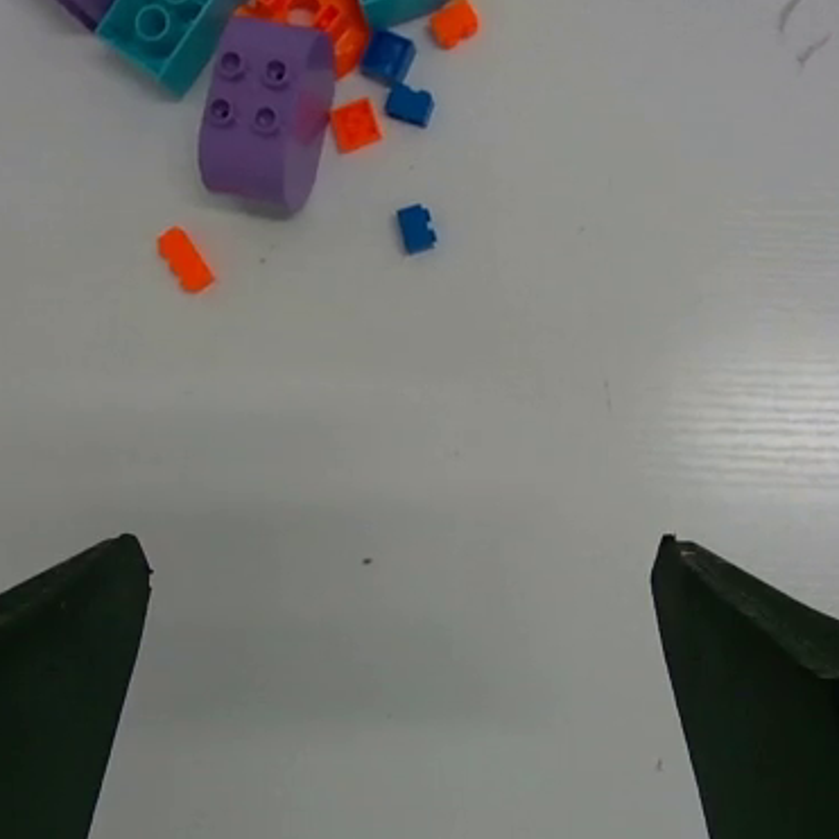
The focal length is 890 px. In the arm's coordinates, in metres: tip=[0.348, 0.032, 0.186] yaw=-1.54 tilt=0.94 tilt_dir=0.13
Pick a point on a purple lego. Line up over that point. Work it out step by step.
Purple lego: at (274, 75)
Going straight down, the gripper lands at: (479, 530)
Error right in the picture ≈ -0.064 m
Error up in the picture ≈ 0.153 m
Picture right, in the arm's axes = (cos(yaw), sin(yaw)) = (cos(-1.54), sin(-1.54)) = (0.031, -1.000)
Picture up, in the arm's axes = (-sin(yaw), cos(yaw)) = (1.000, 0.031)
Move = error right × picture right + error up × picture up = -0.064 × (0.031, -1.000) + 0.153 × (1.000, 0.031) = (0.151, 0.069) m
Target = tip + move = (0.348, 0.032) + (0.151, 0.069) = (0.499, 0.101) m
Length of the move = √(0.151² + 0.069²) = 0.166 m
Lined up to begin with (within 0.02 m)? 0.166 ≥ 0.02, so no
